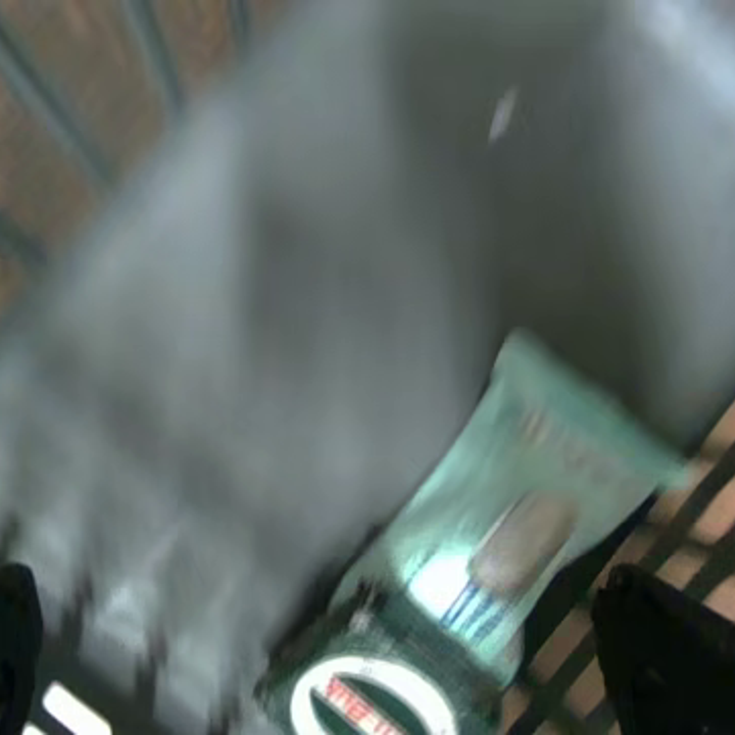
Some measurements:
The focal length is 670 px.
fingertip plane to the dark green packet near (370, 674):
3in
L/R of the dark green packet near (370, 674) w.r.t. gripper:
right
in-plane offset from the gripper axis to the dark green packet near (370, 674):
right by 1in, down by 4in
